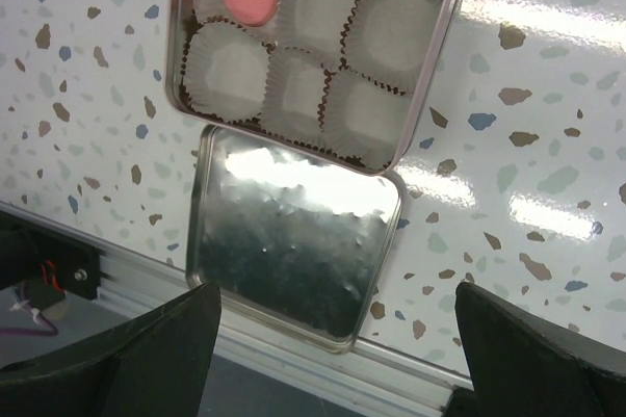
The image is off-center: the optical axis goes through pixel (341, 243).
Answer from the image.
Q: Give the vector from the gripper fingertips to the lid in millimetres, in the camera frame with x forward, y right, z down.
A: (224, -43, -31)
Q: Estimate the pink cookie's position minus the fingertip point, component-wise along the camera axes x forward, y right, z down, in millimetres.
A: (150, -63, -194)
